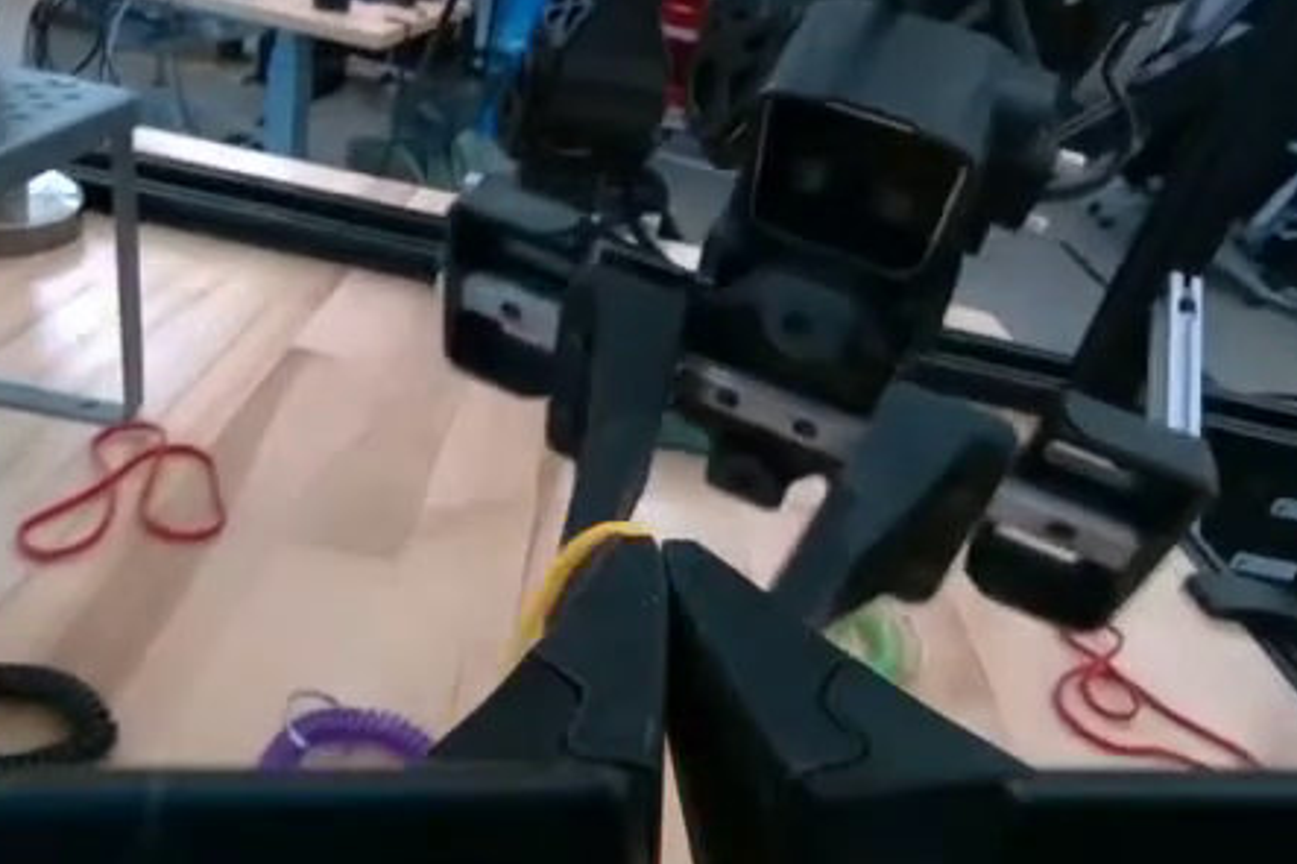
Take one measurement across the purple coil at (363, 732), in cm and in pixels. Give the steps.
Real size: about 4.1 cm
Opposite edges: (274, 739), (417, 729)
Size in pixels = sqrt((417 - 274)^2 + (739 - 729)^2) = 143 px
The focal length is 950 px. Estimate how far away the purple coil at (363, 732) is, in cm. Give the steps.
Distance = focal length * real size / size in pixels = 950 * 4.1 / 143 = 27.2 cm
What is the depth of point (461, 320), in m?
0.257
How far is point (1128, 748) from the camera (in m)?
0.349
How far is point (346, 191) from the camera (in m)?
0.653
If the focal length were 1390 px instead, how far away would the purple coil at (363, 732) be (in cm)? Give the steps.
Distance = focal length * real size / size in pixels = 1390 * 4.1 / 143 = 39.9 cm
